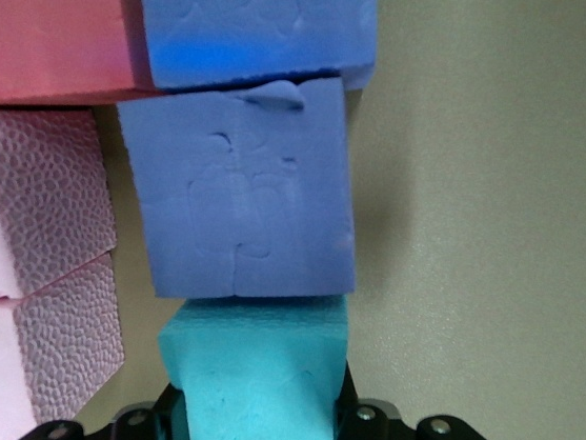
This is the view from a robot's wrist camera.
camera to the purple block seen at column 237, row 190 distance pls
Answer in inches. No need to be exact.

4

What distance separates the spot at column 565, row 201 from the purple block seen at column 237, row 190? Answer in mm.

134

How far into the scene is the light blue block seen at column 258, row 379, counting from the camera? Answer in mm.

123

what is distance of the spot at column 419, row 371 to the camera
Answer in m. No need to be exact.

0.19

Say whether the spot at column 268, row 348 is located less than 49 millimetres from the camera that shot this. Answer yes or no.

No.

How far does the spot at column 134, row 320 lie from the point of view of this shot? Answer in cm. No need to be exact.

20

